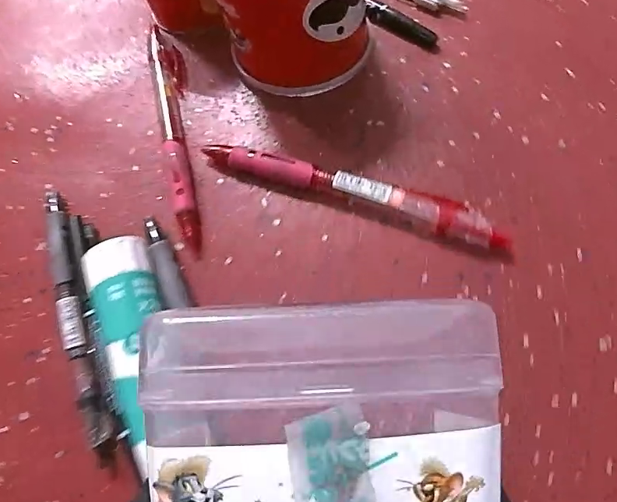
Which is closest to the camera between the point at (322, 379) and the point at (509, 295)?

The point at (322, 379)

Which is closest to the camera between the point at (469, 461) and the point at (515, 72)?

The point at (469, 461)

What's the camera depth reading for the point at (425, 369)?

About 8.5 centimeters

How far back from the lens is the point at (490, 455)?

About 8.1 centimeters

